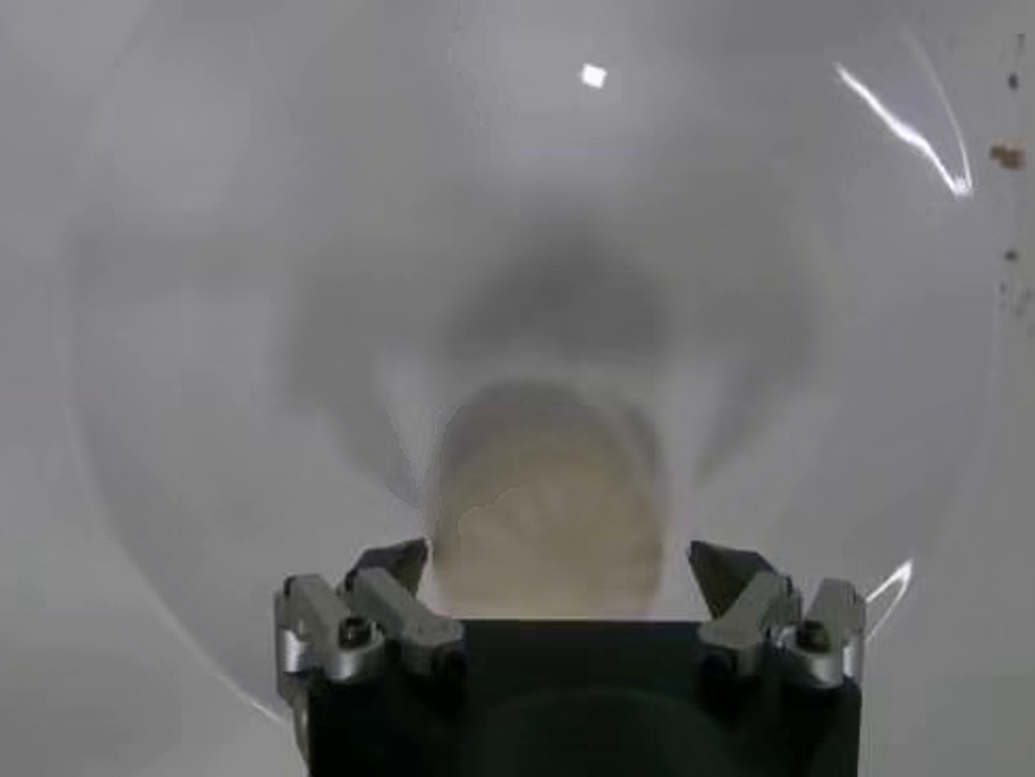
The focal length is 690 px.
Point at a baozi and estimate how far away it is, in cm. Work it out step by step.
Location: (550, 507)
Endpoints: (436, 514), (657, 514)
Size in pixels = 657 − 436 = 221 px
True size ≈ 8.2 cm
Distance from the camera = focal length × true size / size in pixels = 690 × 8.2 / 221 = 25.6 cm
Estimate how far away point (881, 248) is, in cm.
25.8
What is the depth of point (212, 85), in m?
0.22
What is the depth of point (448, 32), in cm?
23.4
